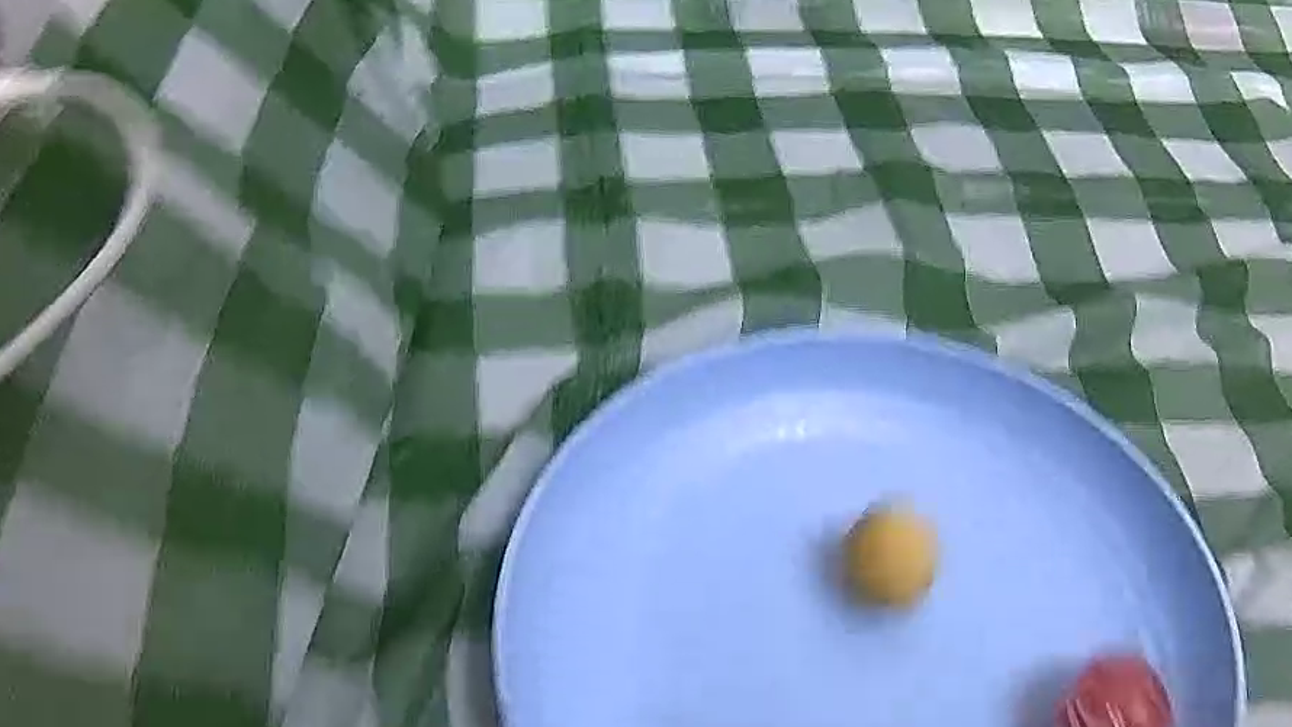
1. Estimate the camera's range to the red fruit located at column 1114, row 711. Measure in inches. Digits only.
10.0
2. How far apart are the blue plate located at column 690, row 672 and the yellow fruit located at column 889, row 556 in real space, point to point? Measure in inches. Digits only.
2.4
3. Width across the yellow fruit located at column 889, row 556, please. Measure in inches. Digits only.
1.0
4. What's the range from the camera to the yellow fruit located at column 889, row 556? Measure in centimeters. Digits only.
27.9
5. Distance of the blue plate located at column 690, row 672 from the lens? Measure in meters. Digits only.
0.279
